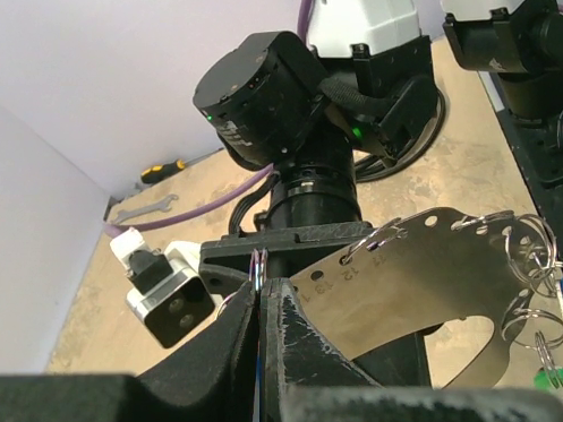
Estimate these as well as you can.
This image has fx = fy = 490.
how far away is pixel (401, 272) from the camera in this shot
Roughly 16.9 centimeters.
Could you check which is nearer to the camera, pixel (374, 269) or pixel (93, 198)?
Pixel (374, 269).
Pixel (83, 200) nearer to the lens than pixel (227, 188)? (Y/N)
N.
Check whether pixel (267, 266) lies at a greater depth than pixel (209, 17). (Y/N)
N.
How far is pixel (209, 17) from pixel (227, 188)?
Roughly 26.0 centimeters.
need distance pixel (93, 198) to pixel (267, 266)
Roughly 85.1 centimeters.
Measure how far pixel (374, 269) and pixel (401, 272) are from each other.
Roughly 1.0 centimeters.
